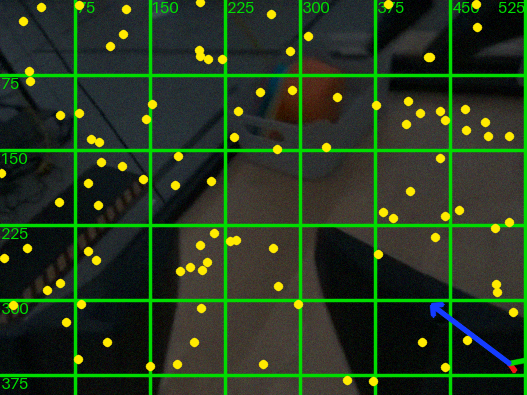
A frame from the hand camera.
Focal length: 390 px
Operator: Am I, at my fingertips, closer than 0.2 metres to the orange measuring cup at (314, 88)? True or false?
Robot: false
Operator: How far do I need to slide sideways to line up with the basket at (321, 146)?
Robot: 0.104 metres right
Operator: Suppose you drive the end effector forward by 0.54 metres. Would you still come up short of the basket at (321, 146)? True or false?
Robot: false
